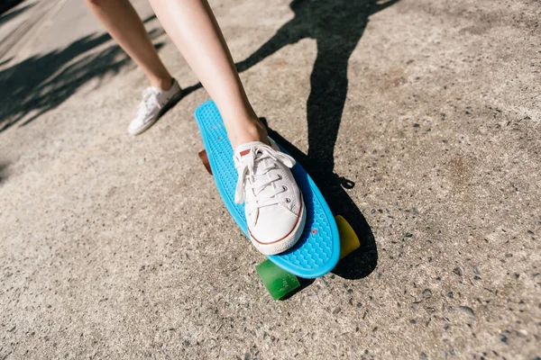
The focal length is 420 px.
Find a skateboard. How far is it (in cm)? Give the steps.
Pixel: (317, 225)
Edge pixels: (195, 113), (328, 272)
Size in the image = √((328 − 195)² + (272 − 113)²) = 207 px
True size ≈ 38.8 cm
Depth = focal length × true size / size in the image = 420 × 38.8 / 207 = 78.7 cm
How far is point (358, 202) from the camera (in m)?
0.88
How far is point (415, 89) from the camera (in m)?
1.06
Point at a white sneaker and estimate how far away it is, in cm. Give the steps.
Pixel: (269, 196)
Edge pixels: (255, 141), (282, 251)
Size in the image = √((282 − 255)² + (251 − 141)²) = 113 px
True size ≈ 21.5 cm
Depth = focal length × true size / size in the image = 420 × 21.5 / 113 = 79.9 cm
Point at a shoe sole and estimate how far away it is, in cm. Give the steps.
Pixel: (160, 112)
Edge pixels: (131, 134), (183, 92)
Size in the image = √((183 − 131)² + (134 − 92)²) = 67 px
True size ≈ 21.2 cm
Depth = focal length × true size / size in the image = 420 × 21.2 / 67 = 132.9 cm
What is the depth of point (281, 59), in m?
1.34
